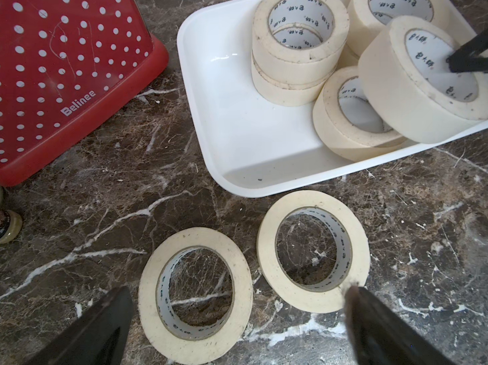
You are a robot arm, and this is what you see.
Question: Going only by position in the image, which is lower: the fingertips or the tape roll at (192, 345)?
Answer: The tape roll at (192, 345).

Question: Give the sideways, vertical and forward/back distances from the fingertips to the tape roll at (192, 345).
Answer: 4.3 centimeters to the left, then 14.5 centimeters down, then 5.7 centimeters forward.

